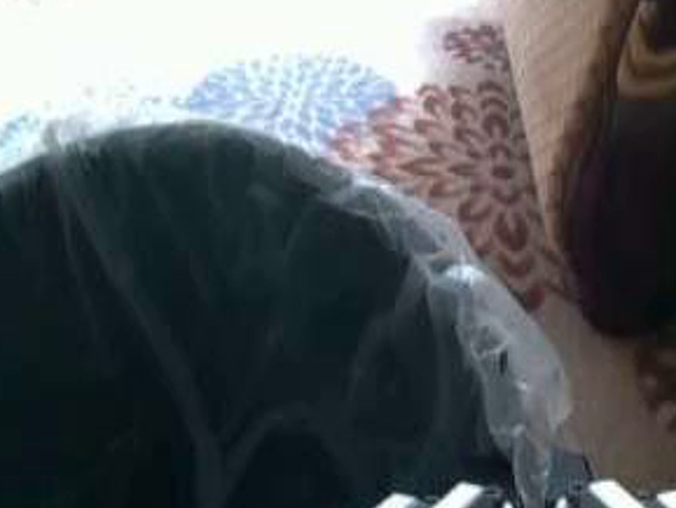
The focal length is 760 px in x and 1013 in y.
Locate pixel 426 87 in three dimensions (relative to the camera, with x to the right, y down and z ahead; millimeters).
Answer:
(168, -228, 1391)

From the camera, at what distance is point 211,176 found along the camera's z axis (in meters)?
0.250

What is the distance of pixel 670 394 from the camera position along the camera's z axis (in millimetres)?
795

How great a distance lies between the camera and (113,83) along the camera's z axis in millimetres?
1424

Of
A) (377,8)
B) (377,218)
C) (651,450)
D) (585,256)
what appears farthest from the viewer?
(377,8)

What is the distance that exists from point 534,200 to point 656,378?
13.13 inches

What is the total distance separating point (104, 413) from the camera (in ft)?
0.864

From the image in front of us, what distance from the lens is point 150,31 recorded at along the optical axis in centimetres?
160.7

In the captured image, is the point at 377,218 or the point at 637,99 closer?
the point at 377,218

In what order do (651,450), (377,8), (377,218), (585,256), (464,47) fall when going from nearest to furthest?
(377,218)
(651,450)
(585,256)
(464,47)
(377,8)

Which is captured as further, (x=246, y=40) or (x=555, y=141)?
(x=246, y=40)

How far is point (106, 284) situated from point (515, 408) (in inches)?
5.25

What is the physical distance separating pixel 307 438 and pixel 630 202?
2.111ft

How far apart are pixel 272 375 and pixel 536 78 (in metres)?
0.812

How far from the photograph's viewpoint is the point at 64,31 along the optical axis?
160.4cm

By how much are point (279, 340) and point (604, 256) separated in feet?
2.183

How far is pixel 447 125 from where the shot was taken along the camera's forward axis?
1.280 meters

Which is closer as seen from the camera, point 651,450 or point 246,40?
point 651,450

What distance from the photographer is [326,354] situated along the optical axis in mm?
253

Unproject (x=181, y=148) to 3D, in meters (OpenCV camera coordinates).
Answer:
(-0.047, -0.025, 0.250)

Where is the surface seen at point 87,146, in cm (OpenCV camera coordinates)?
(-7.5, -2.5, 25.4)

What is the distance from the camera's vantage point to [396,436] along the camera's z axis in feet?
0.803
